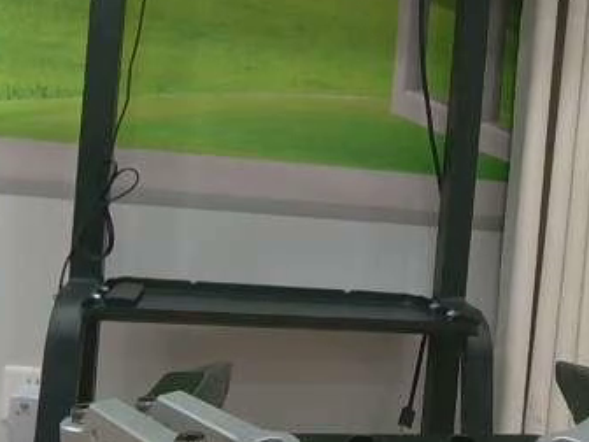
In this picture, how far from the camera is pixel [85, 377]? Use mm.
951
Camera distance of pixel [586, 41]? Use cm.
98.5
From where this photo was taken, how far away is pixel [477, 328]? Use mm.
850
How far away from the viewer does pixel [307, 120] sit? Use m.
1.097
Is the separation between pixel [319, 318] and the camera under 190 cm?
yes
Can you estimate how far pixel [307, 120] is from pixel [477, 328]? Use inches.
17.3
